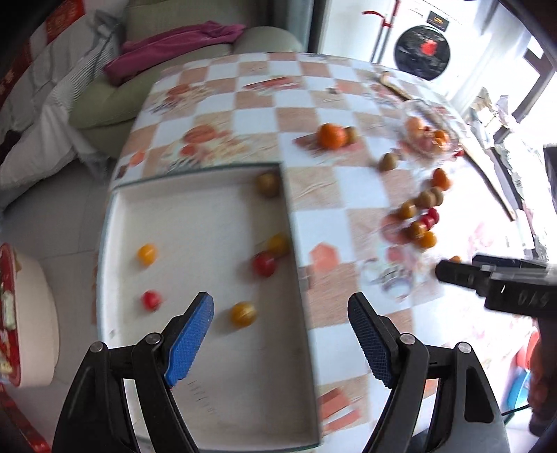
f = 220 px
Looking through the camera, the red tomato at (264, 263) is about 8 in away.
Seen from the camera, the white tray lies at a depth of 6 in.
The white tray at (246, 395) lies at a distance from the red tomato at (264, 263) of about 5 in.
